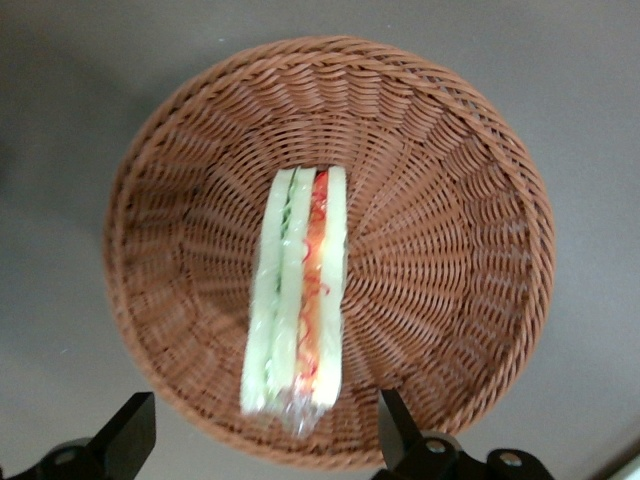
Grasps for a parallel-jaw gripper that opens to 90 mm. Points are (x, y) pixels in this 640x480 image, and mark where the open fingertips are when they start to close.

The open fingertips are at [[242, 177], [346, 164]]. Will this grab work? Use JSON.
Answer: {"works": false, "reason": "slips"}

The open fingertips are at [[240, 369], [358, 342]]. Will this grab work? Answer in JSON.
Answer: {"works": true}

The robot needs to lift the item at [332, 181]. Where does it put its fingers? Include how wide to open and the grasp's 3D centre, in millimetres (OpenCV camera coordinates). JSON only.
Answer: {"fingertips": [[217, 325], [379, 331]], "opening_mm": 90, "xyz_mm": [-14, 46, 213]}

